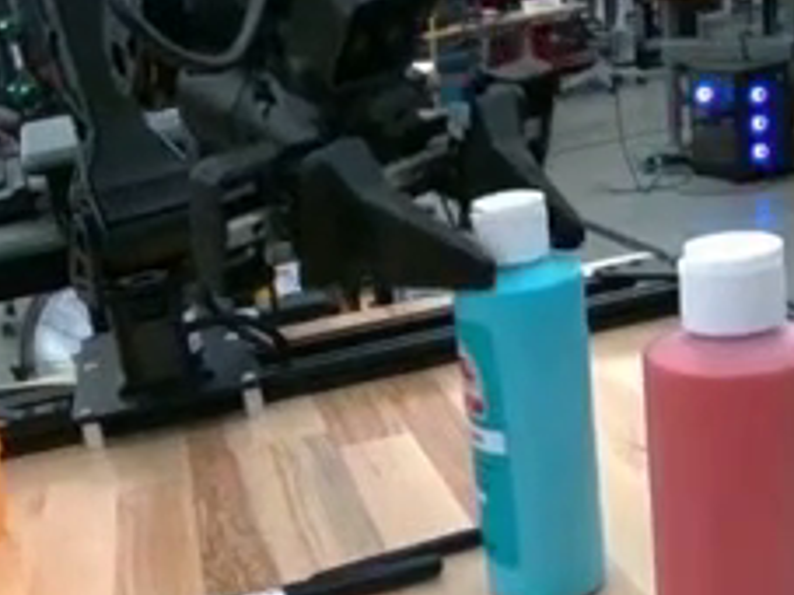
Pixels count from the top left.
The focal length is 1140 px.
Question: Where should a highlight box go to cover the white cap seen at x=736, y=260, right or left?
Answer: right

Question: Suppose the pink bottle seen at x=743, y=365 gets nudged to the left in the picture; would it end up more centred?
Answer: yes

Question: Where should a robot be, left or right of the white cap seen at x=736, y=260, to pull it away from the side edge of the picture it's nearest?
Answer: left

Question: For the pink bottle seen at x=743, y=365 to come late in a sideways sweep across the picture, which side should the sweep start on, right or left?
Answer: left

